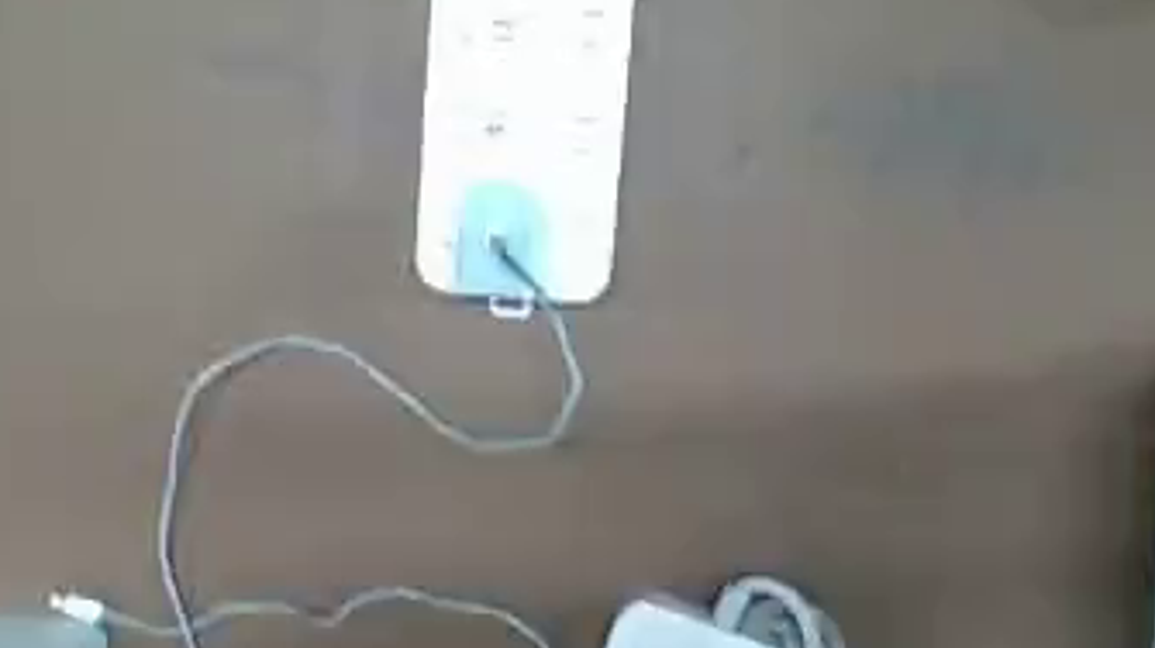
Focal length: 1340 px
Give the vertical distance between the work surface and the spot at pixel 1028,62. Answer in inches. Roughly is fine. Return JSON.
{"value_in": 0}
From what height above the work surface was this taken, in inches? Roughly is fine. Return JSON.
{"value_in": 23}
